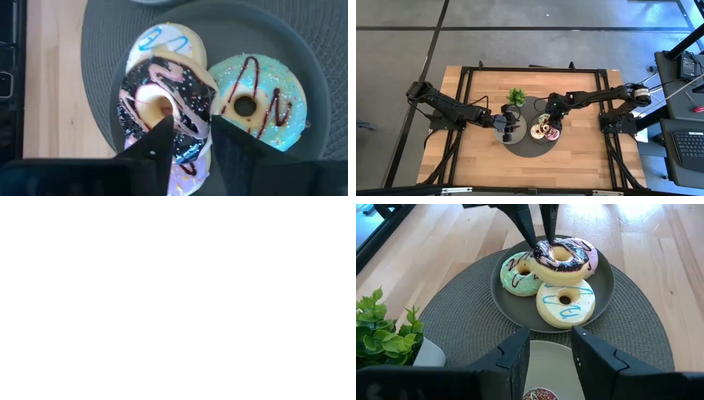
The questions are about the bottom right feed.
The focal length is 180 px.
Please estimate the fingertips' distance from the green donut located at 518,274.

194 mm

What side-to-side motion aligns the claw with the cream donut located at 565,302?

Right: 39 mm

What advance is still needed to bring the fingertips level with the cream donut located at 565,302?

147 mm

